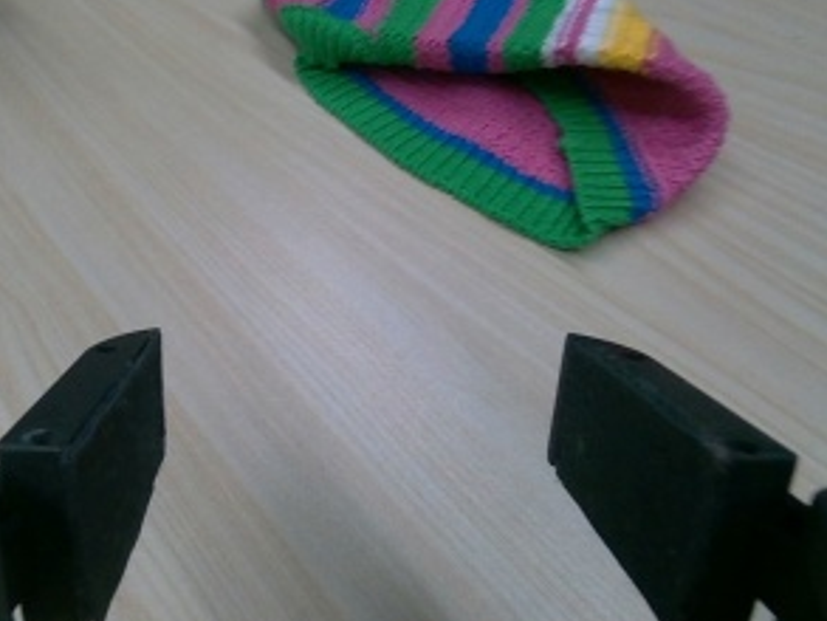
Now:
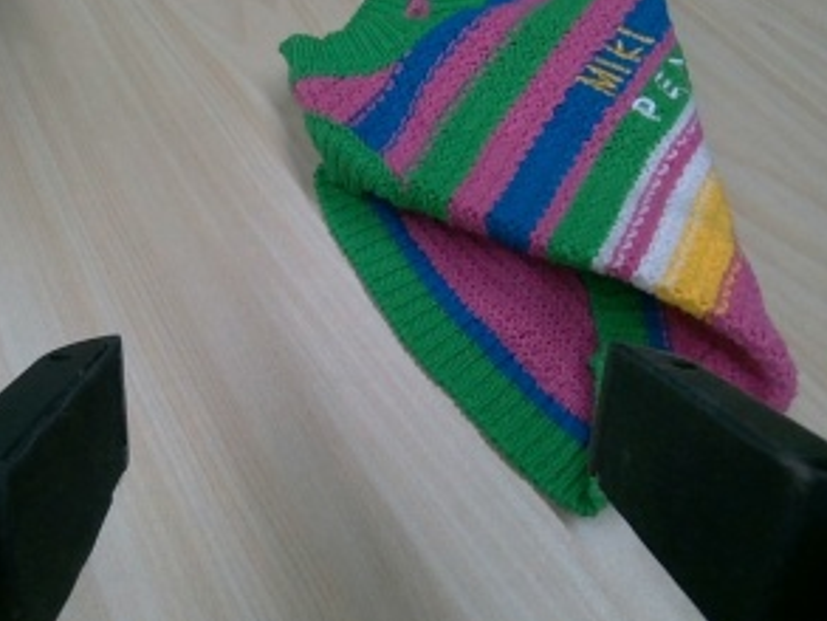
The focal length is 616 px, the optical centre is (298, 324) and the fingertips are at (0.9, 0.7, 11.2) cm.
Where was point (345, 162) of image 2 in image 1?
[321, 33]
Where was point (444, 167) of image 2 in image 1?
[409, 13]
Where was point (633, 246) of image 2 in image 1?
[574, 27]
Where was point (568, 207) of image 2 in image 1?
[520, 14]
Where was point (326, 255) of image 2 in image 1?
[316, 118]
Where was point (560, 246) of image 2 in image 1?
[513, 47]
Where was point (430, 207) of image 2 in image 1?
[399, 50]
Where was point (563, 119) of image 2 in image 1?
out of view
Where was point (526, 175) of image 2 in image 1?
out of view
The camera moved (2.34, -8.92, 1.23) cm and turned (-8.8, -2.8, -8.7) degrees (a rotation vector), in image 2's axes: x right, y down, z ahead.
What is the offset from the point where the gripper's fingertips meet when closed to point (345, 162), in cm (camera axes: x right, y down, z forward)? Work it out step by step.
Match in image 1: (321, 33)
Lens distortion: small
With the camera's turn undone = (321, 33) rotated by (8.8, 2.8, 8.7) degrees = (410, -84)
Shift in y = -84 - 162 = -246 px
Pixels from centre = -84 - 324 = -408 px
Depth = (focal length * move down - pixels from centre * move ahead) / shift = (616 * (-8.92) - (-408) * 1.23) / (-246) = (-5494.72 - (-501.84)) / (-246) = -4992.88 / (-246) = 20.3 cm
Right of the camera = (x - centre x) * depth / focal length = (345 - 298) * 20.3 / 616 = 1.5 cm
Down from the camera = (y - centre y) * depth / focal length = (162 - 324) * 20.3 / 616 = -5.3 cm
From the fingertips = (right, down, depth) - fingertips = (1.5, -5.3, 20.3) - (0.9, 0.7, 11.2) = (0.6, -6.0, 9.1) cm
Would the fingertips close on that exact spot? no
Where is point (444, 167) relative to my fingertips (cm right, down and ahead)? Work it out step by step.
Match in image 1: (409, 13)
Lens distortion: small
With the camera's turn undone = (409, 13) rotated by (8.8, 2.8, 8.7) degrees = (511, -95)
Shift in y = -95 - 167 = -262 px
Pixels from centre = -95 - 324 = -419 px
Depth = (focal length * move down - pixels from centre * move ahead) / shift = (616 * (-8.92) - (-419) * 1.23) / (-262) = (-5494.72 - (-515.37)) / (-262) = -4979.35 / (-262) = 19.0 cm
Right of the camera = (x - centre x) * depth / focal length = (444 - 298) * 19.0 / 616 = 4.5 cm
Down from the camera = (y - centre y) * depth / focal length = (167 - 324) * 19.0 / 616 = -4.8 cm
From the fingertips = (right, down, depth) - fingertips = (4.5, -4.8, 19.0) - (0.9, 0.7, 11.2) = (3.6, -5.5, 7.8) cm
Would the fingertips close on that exact spot? no
